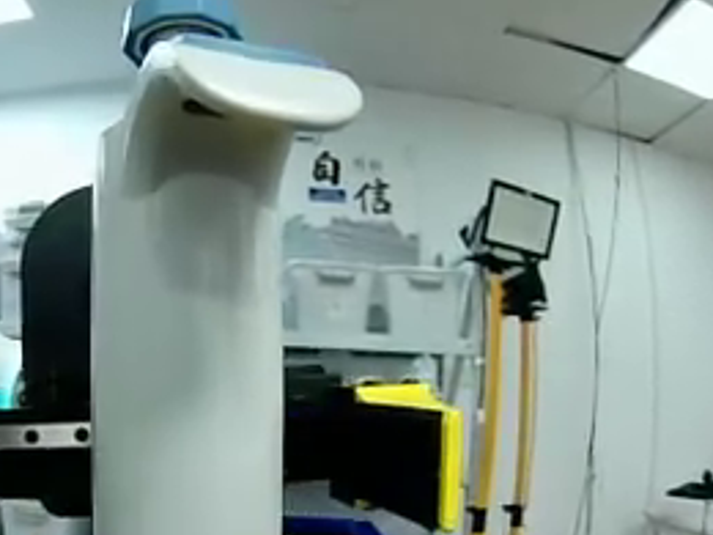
How distant is the pipette at pixel (x=185, y=440) from the spot at pixel (x=113, y=89)? Reply in plain English.
Answer:
Between the spot at pixel (x=113, y=89) and the pipette at pixel (x=185, y=440), the distance is 2.82 meters.
What's the distance to the spot at pixel (x=163, y=363) from the camera position? Reply in plain English.
Answer:
The depth of the spot at pixel (x=163, y=363) is 0.06 meters.
The pipette at pixel (x=185, y=440) vs the spot at pixel (x=407, y=157): is the first one farther from the camera? (Y/N)
Answer:
N
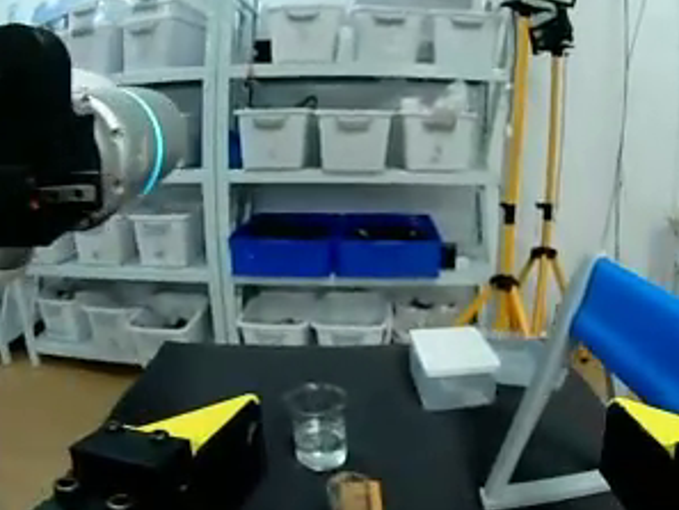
How distant is the white box at pixel (x=451, y=364) from the spot at pixel (x=540, y=131)? Reply in plain English.
Answer:
Between the spot at pixel (x=540, y=131) and the white box at pixel (x=451, y=364), the distance is 2.03 meters.
What's the distance to the white box at pixel (x=451, y=364) from the camera position? Reply in plain English.
Answer:
The depth of the white box at pixel (x=451, y=364) is 0.61 meters.
The spot at pixel (x=444, y=26) vs the spot at pixel (x=636, y=120): is the first one farther from the camera? (Y/N)
Answer:
N
